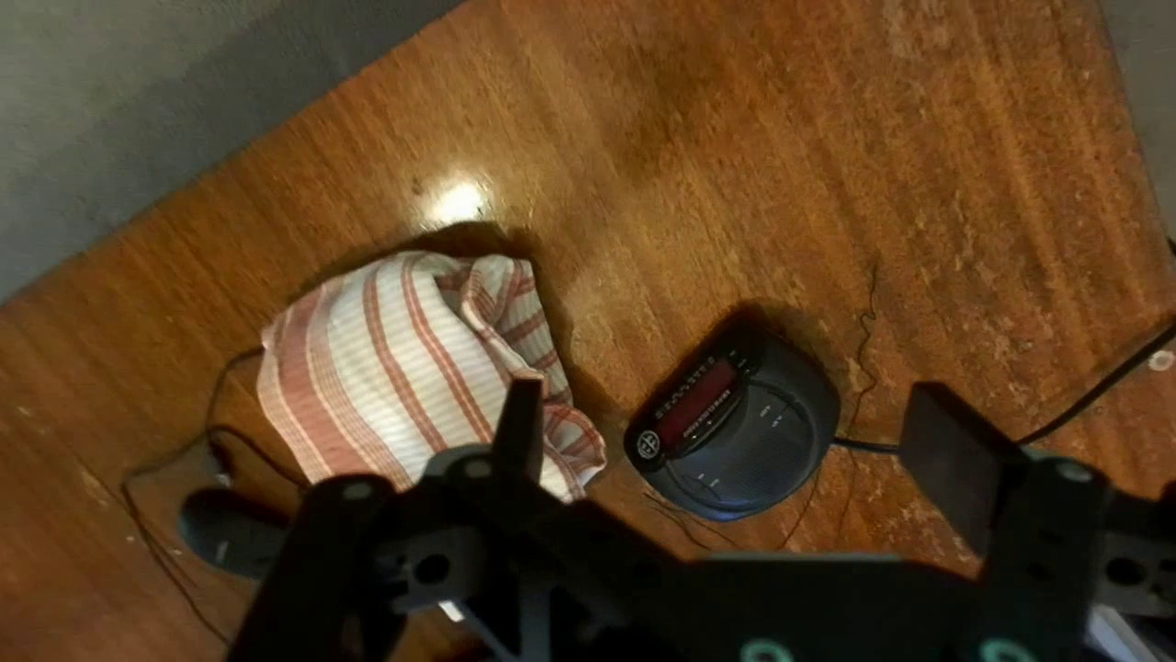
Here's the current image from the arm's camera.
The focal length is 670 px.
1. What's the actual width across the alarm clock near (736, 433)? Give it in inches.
My estimate is 5.2in.
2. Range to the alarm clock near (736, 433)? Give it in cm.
It's roughly 42.9cm from the lens.
